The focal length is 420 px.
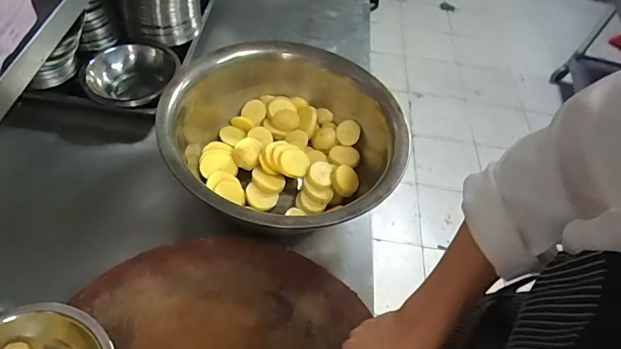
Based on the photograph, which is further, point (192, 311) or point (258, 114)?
point (258, 114)

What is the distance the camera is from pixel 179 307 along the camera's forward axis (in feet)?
1.83

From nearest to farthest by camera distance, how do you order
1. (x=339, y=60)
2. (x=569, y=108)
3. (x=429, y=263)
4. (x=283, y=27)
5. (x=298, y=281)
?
(x=569, y=108)
(x=298, y=281)
(x=339, y=60)
(x=283, y=27)
(x=429, y=263)

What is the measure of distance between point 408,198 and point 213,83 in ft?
3.94

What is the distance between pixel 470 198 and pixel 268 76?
0.52 meters

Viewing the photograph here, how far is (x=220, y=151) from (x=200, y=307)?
1.050ft

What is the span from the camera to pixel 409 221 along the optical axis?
175.0cm

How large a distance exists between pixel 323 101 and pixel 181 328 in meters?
0.51

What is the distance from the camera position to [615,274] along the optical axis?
0.967 ft

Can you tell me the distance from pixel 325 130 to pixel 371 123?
0.290 ft

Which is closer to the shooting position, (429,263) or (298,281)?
(298,281)

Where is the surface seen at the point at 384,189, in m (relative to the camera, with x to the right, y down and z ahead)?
(0.110, 0.023, 0.645)

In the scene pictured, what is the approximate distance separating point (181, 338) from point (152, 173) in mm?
373

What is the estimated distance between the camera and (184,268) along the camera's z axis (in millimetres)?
591

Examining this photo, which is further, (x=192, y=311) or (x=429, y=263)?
(x=429, y=263)

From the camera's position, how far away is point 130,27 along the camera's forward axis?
91.4 centimetres

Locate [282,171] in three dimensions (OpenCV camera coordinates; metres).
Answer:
(-0.052, -0.006, 0.762)

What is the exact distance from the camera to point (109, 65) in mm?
855

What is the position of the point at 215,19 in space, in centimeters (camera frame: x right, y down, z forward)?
(-25.7, -42.0, 113.5)

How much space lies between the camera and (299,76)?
84.7cm

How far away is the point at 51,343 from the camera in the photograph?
0.48 m

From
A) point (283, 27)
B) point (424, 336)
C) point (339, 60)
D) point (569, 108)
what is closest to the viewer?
point (569, 108)

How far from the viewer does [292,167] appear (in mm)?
767
